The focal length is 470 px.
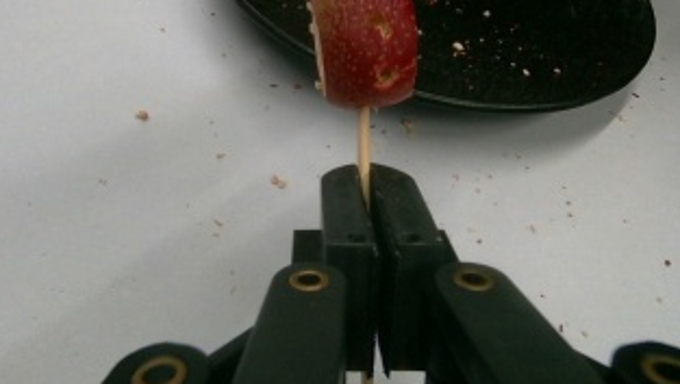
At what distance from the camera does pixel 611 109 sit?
21.0 centimetres

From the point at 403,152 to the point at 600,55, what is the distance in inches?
3.93

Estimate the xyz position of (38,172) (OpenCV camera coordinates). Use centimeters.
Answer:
(-9.5, -0.6, 14.3)

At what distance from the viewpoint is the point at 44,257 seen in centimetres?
12.9

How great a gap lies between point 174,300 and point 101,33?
0.387ft

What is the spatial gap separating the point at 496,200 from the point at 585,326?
0.048 meters

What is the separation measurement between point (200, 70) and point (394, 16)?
116 millimetres

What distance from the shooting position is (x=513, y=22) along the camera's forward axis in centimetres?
21.7

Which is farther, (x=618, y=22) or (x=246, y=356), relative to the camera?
(x=618, y=22)

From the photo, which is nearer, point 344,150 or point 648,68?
point 344,150

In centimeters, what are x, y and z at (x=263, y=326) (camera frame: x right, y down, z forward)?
(-1.0, 1.8, 6.2)

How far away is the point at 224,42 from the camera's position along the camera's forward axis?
19.1cm

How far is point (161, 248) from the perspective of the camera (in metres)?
0.137

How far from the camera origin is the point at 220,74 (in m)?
0.180

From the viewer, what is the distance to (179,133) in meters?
0.161

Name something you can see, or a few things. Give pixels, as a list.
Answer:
- thin wooden skewer (361, 144)

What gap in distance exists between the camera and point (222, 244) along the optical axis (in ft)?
0.465
